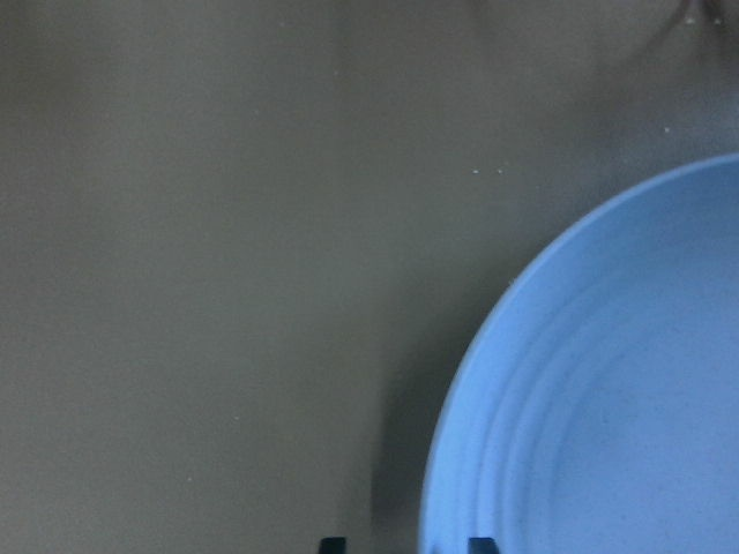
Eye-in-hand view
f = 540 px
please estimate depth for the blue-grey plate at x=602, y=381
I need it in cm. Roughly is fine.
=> 18 centimeters
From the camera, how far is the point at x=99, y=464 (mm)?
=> 171 millimeters
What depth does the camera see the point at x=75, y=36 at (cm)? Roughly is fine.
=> 18 centimeters
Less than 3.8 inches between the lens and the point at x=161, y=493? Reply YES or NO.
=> NO
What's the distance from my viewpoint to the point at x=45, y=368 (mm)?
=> 173 millimeters
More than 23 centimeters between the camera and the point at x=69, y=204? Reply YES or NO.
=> NO
